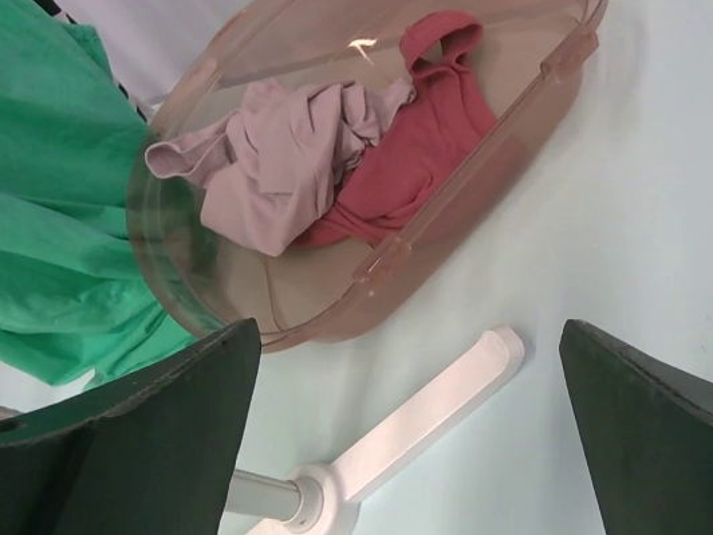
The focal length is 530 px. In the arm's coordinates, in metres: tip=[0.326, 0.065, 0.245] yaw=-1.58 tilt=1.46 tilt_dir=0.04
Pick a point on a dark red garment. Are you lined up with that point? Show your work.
Dark red garment: at (421, 132)
Going straight down, the gripper lands at: (559, 473)
Gap right in the picture ≈ -0.069 m
Gap up in the picture ≈ 0.280 m
Picture right, in the arm's axes = (cos(yaw), sin(yaw)) = (cos(-1.58), sin(-1.58)) = (-0.009, -1.000)
Picture up, in the arm's axes = (-sin(yaw), cos(yaw)) = (1.000, -0.009)
Move = gap right × picture right + gap up × picture up = -0.069 × (-0.009, -1.000) + 0.280 × (1.000, -0.009) = (0.281, 0.066) m
New position = tip + move = (0.326, 0.065) + (0.281, 0.066) = (0.607, 0.131) m
Length of the move = √(0.281² + 0.066²) = 0.289 m
Lined up (within 0.02 m)? 0.289 ≥ 0.02, so no
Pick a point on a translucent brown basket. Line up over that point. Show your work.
Translucent brown basket: at (381, 266)
Going straight down, the gripper lands at: (559, 473)
Gap right in the picture ≈ -0.067 m
Gap up in the picture ≈ 0.100 m
Picture right, in the arm's axes = (cos(yaw), sin(yaw)) = (cos(-1.58), sin(-1.58)) = (-0.009, -1.000)
Picture up, in the arm's axes = (-sin(yaw), cos(yaw)) = (1.000, -0.009)
Move = gap right × picture right + gap up × picture up = -0.067 × (-0.009, -1.000) + 0.100 × (1.000, -0.009) = (0.101, 0.066) m
New position = tip + move = (0.326, 0.065) + (0.101, 0.066) = (0.427, 0.131) m
Length of the move = √(0.101² + 0.066²) = 0.121 m
Lined up to begin with (within 0.02 m)? 0.121 ≥ 0.02, so no
